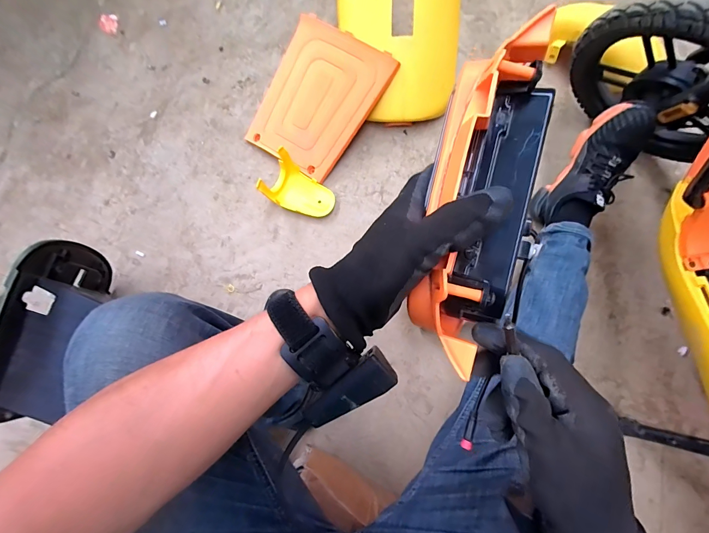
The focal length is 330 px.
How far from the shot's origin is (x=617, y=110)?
59.7 centimetres

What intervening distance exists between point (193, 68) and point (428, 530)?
1.112 meters

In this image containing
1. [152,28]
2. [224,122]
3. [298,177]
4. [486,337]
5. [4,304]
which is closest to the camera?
[486,337]

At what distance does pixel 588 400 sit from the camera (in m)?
0.214

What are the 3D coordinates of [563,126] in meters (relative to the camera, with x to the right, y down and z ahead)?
(0.519, -0.347, 0.825)

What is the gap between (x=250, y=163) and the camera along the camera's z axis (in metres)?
0.827

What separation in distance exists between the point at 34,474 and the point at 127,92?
0.990 meters

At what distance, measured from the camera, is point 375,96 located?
0.780m

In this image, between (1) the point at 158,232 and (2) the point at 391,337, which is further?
(1) the point at 158,232

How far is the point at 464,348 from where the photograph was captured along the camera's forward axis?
0.232m

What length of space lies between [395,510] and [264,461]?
0.173 m

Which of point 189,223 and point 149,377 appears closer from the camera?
point 149,377

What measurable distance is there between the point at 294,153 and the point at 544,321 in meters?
0.636

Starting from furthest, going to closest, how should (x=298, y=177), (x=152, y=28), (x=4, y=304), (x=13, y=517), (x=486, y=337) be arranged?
(x=152, y=28) → (x=298, y=177) → (x=4, y=304) → (x=486, y=337) → (x=13, y=517)

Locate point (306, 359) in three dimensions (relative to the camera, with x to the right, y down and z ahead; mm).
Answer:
(-30, 59, 212)

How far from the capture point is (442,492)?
0.386 m

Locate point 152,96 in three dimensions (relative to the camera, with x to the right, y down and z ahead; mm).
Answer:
(-540, -452, 889)

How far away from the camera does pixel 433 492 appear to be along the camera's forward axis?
1.275ft

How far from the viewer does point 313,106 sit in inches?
30.97

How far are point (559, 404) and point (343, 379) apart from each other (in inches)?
5.69

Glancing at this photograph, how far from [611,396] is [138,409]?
828mm

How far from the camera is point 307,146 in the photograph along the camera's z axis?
0.800 metres

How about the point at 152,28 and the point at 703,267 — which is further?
the point at 152,28
